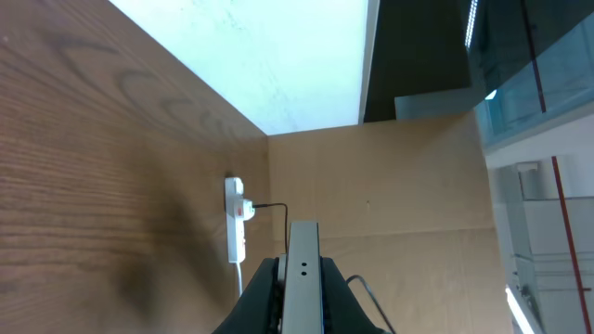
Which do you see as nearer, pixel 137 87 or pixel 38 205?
pixel 38 205

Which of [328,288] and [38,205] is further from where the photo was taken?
[38,205]

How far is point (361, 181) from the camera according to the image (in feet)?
3.582

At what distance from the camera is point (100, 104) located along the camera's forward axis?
0.373 metres

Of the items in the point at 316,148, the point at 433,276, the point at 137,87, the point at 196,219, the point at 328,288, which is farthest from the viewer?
the point at 316,148

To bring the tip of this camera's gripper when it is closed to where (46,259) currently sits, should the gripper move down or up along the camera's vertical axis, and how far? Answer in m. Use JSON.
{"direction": "down", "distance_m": 0.056}

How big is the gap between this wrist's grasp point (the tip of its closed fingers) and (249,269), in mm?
792

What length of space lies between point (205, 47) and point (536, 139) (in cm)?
227.8

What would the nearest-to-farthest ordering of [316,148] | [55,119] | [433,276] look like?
1. [55,119]
2. [433,276]
3. [316,148]

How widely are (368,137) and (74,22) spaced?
924mm

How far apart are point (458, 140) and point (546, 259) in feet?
7.193

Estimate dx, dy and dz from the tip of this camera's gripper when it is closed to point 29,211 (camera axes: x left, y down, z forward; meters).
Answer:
(0.253, 0.008, 0.185)

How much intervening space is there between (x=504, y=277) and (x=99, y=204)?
111.1 centimetres

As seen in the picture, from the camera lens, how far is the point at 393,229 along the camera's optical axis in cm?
104.3

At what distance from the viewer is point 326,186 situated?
1.117m

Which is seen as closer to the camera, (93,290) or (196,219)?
(93,290)

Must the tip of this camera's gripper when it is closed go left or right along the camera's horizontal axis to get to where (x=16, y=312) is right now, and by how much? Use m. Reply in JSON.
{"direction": "left", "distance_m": 0.248}

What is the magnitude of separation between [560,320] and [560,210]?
2.847 feet

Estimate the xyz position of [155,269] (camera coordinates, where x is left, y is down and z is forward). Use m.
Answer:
(0.217, 0.154, 0.451)

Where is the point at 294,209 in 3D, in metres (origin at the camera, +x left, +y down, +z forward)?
(0.017, 0.156, 1.127)

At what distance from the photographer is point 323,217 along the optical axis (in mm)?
1101

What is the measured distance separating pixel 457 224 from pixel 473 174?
17.8 cm

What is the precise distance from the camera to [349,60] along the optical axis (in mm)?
625

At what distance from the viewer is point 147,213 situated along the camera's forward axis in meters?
0.443

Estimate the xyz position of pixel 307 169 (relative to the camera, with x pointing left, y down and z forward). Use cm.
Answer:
(-3.2, 0.8, 114.3)

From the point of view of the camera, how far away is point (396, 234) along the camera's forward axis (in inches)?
40.90

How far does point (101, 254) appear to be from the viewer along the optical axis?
0.356 metres
